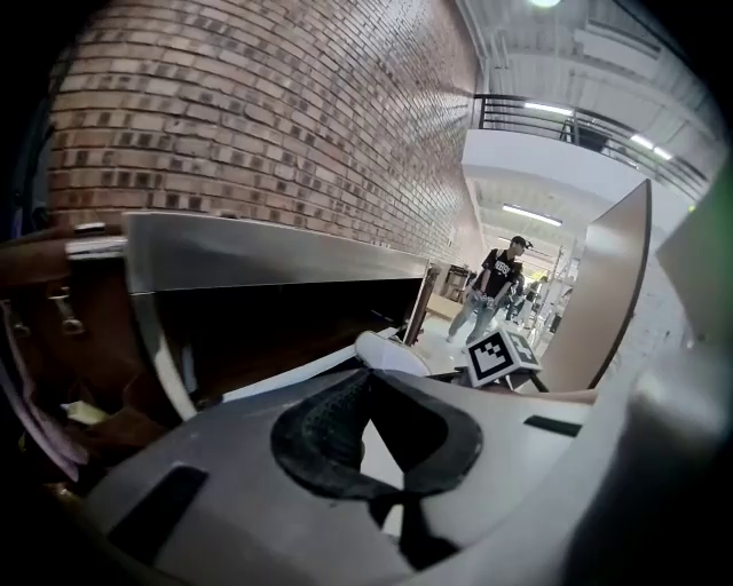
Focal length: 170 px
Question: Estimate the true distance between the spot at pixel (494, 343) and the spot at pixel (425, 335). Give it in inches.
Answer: around 97.9 inches

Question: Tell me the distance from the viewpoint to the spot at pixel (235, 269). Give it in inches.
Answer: around 6.5 inches

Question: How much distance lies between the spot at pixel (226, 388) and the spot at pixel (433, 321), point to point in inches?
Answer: around 130.3 inches

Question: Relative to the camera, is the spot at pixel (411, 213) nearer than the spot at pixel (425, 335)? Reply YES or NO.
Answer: YES

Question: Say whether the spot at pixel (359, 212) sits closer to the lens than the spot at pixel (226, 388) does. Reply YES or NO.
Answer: NO

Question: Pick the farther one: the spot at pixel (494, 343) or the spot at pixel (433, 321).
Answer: the spot at pixel (433, 321)

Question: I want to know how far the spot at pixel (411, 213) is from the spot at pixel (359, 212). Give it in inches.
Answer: around 25.1 inches

